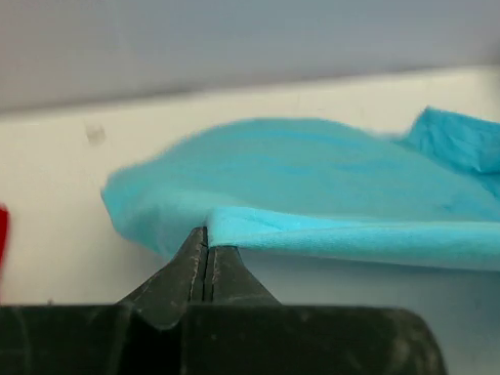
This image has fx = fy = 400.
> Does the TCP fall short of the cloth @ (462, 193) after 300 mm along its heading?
no
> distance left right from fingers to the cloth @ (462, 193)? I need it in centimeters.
right by 29 cm
